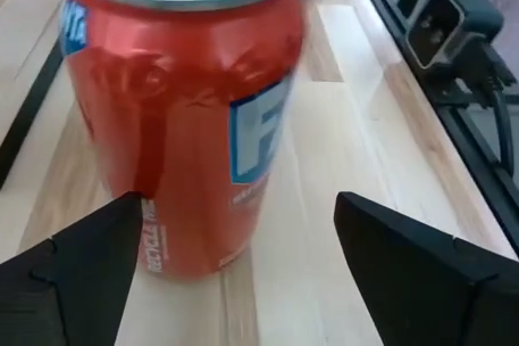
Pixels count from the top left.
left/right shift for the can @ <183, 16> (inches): 0.6 to the left
